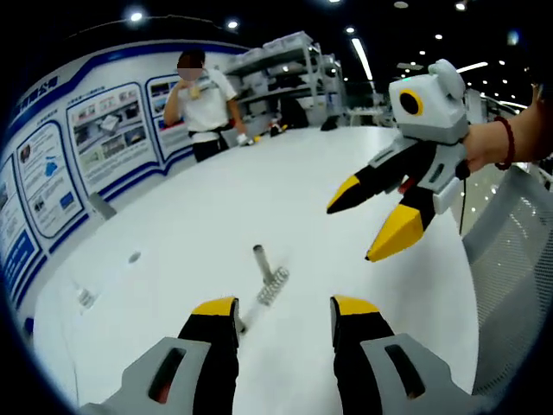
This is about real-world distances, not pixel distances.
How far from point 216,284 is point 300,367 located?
158 millimetres

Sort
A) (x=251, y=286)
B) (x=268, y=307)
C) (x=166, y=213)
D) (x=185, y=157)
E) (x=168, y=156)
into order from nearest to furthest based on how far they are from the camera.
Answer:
(x=268, y=307) < (x=251, y=286) < (x=166, y=213) < (x=168, y=156) < (x=185, y=157)

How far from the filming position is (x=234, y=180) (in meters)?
0.60

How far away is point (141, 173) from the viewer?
1588 mm

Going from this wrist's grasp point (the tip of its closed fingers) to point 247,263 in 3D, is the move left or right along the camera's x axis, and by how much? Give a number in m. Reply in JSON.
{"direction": "left", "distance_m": 0.053}

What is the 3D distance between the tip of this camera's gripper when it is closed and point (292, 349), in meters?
0.08

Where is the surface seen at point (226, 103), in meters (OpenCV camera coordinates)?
(-0.451, -0.900, 1.282)

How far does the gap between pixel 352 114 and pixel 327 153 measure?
5.21m

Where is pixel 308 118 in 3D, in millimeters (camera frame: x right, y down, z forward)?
(346, -1210, 2129)

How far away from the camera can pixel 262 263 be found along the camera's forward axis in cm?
20.4

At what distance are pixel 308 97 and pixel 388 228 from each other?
12.717 ft

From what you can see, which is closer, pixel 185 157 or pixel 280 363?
pixel 280 363

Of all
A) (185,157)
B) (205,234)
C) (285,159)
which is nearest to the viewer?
(205,234)

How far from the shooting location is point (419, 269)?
180mm

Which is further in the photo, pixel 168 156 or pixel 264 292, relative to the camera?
pixel 168 156

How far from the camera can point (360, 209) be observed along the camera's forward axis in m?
0.32

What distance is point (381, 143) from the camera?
2.436ft

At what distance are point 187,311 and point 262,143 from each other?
1.13 meters

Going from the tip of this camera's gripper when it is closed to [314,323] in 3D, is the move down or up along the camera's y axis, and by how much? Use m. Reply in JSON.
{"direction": "down", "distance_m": 0.058}

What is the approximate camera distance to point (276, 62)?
79.91 inches

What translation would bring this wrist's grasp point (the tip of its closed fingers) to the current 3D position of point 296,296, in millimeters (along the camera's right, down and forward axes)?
(15, 41, 82)

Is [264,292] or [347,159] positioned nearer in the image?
[264,292]

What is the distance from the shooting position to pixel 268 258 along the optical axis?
10.35 inches

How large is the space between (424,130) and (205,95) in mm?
1442

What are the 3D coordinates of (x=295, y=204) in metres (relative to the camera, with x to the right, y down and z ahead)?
(0.031, -0.015, 0.383)

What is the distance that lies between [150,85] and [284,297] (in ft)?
8.14

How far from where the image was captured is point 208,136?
125.9cm
